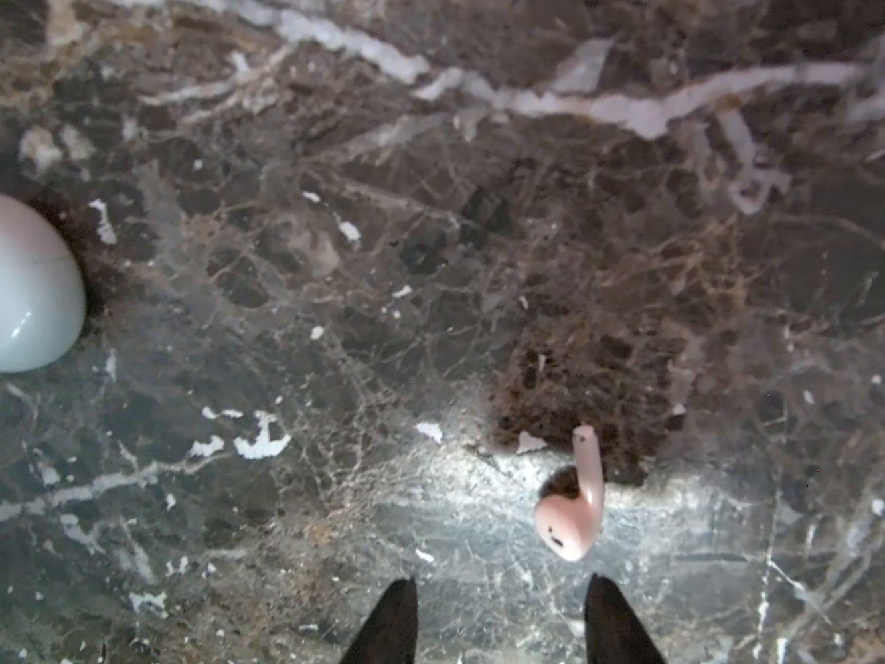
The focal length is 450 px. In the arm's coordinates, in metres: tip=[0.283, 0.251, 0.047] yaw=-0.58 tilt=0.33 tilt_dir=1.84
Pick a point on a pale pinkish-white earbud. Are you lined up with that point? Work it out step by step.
Pale pinkish-white earbud: pixel (566, 517)
Spot straight below the gripper: (522, 508)
Error right in the picture ~ 0.013 m
Error up in the picture ~ 0.004 m
Picture right, in the arm's axes = (cos(yaw), sin(yaw)) = (cos(-0.58), sin(-0.58)) = (0.836, -0.548)
Picture up, in the arm's axes = (-sin(yaw), cos(yaw)) = (0.548, 0.836)
Move = error right * picture right + error up * picture up = 0.013 * (0.836, -0.548) + 0.004 * (0.548, 0.836) = (0.013, -0.004) m
Goal = tip + move = (0.283, 0.251) + (0.013, -0.004) = (0.296, 0.247) m
Distance to move = sqrt(0.013**2 + (-0.004)**2) = 0.014 m
Lined up (within 0.02 m)? 0.014 < 0.02, so yes
